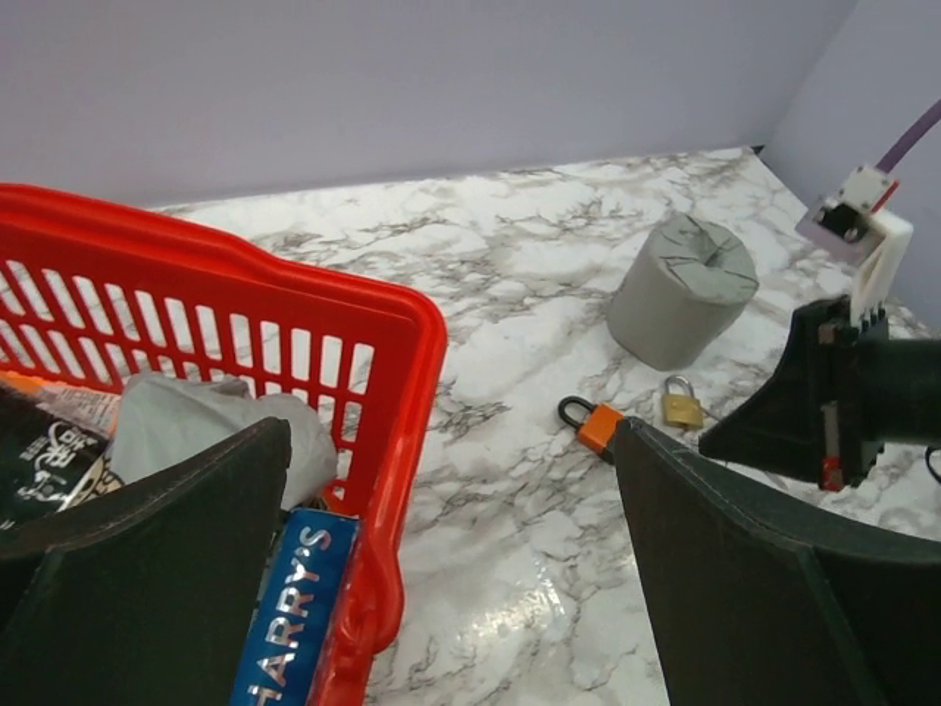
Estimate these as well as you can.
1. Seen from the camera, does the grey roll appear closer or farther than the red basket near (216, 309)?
farther
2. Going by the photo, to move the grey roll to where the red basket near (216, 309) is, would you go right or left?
left
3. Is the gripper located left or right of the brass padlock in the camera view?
left
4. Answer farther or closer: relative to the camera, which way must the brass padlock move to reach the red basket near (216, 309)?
closer
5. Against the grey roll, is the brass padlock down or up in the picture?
down
